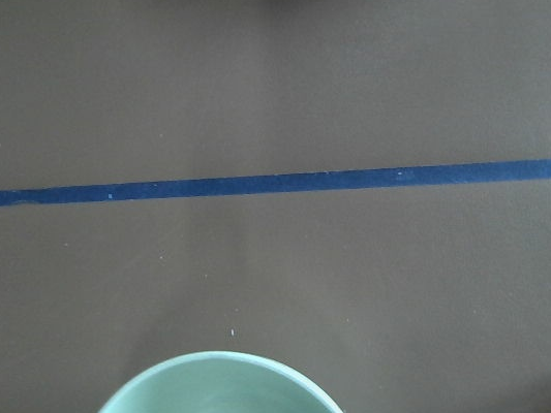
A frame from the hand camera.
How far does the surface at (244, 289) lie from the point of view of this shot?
0.260 m.
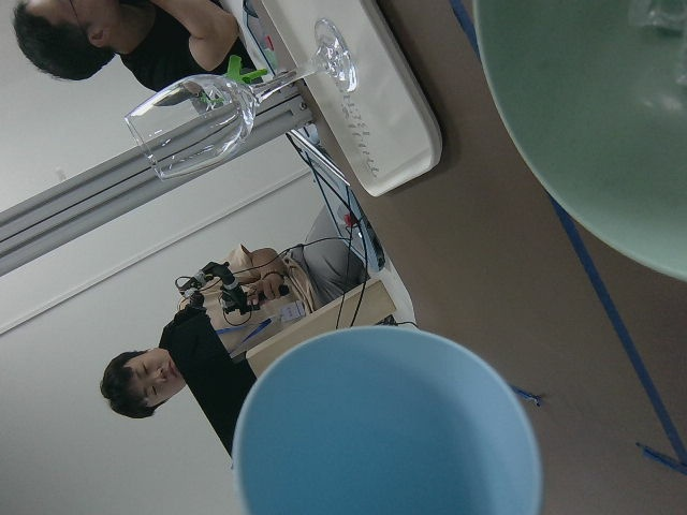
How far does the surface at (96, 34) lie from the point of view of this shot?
1.194 m.
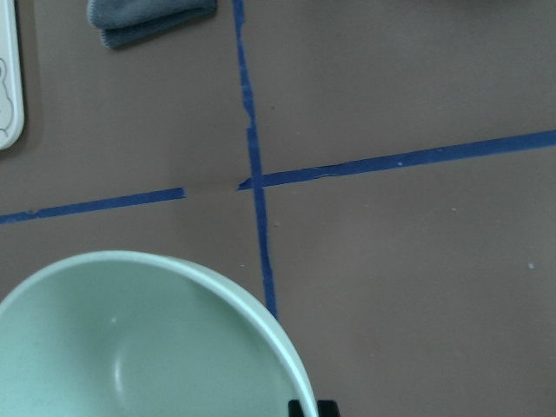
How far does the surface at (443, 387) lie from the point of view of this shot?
0.281 m.
